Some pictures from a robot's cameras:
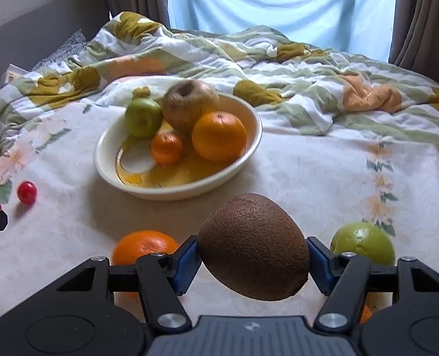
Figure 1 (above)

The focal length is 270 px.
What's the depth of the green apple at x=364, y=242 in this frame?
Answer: 0.170m
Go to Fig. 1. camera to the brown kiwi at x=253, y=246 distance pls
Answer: 0.108m
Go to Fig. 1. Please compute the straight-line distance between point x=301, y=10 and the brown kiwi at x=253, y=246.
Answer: 1.480m
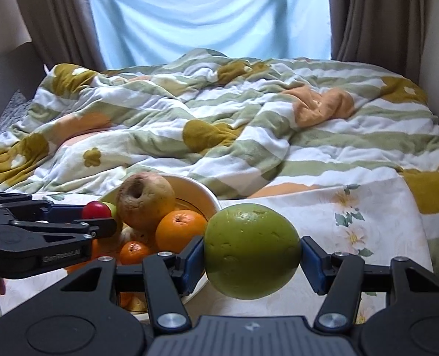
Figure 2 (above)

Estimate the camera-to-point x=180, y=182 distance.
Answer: 0.347m
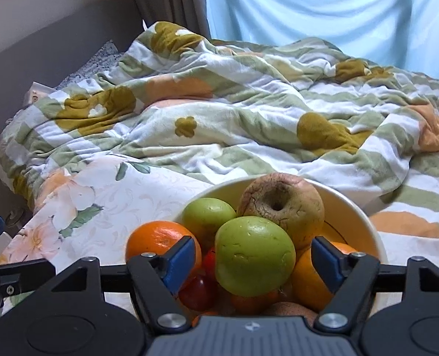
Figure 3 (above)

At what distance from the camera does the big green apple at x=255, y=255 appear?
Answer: 0.156m
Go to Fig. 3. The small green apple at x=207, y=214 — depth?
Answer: 0.226m
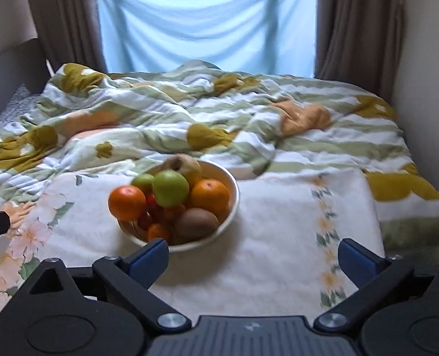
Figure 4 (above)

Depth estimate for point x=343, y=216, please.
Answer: 0.407m
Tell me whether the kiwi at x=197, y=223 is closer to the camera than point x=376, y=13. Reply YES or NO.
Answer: YES
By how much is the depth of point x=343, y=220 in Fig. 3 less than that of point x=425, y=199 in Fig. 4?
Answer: 0.274m
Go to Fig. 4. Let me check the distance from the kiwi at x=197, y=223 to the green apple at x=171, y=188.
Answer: 0.060m
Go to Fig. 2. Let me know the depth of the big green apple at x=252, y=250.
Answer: 0.115m
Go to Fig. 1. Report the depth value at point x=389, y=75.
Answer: 0.861m
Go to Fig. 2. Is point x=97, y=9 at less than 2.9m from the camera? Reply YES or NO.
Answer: YES
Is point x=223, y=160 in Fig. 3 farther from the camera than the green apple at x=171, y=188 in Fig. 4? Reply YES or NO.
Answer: YES
